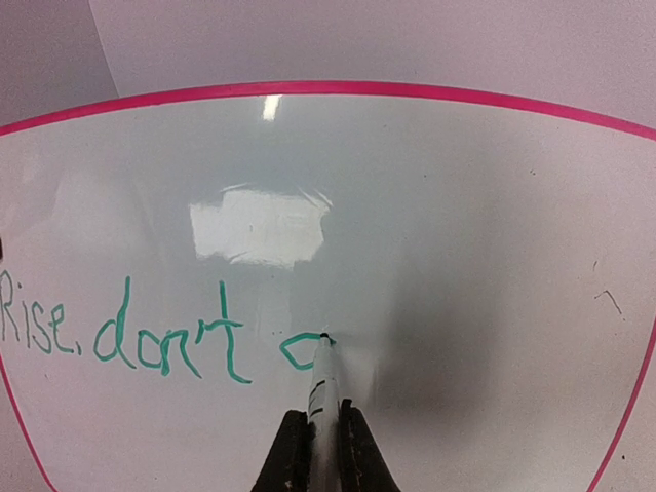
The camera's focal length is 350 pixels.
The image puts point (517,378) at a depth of 137 millimeters.
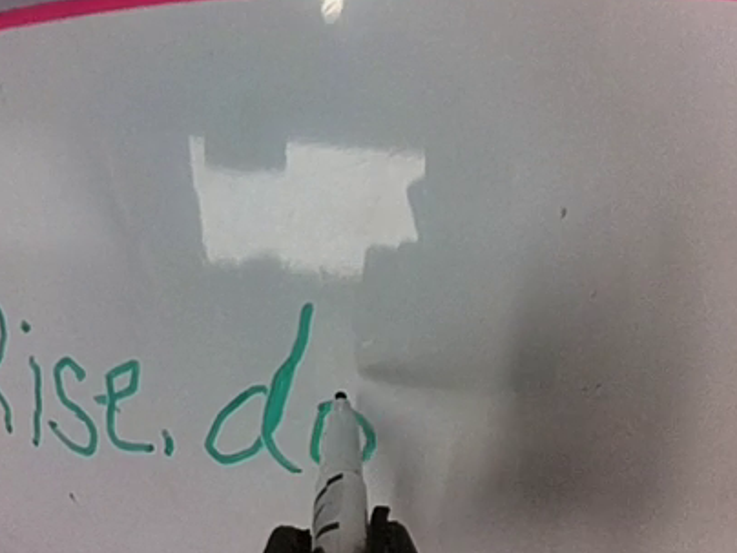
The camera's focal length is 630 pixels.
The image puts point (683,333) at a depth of 144 millimeters.
